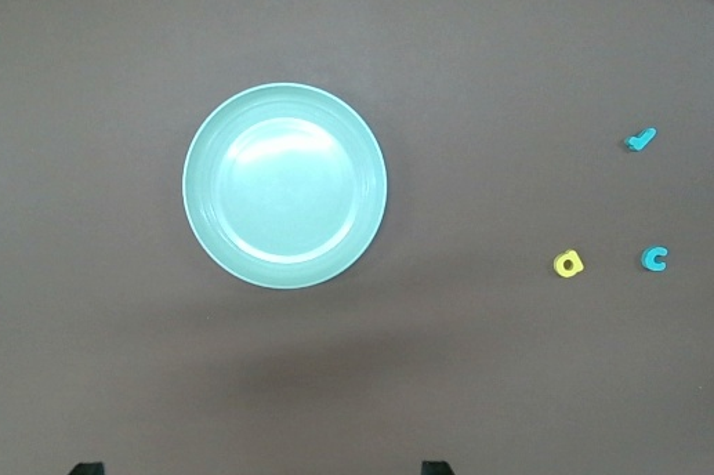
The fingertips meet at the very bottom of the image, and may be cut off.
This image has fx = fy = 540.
finger-to-plate located at column 283, row 167 gap (cm) ... 40.2
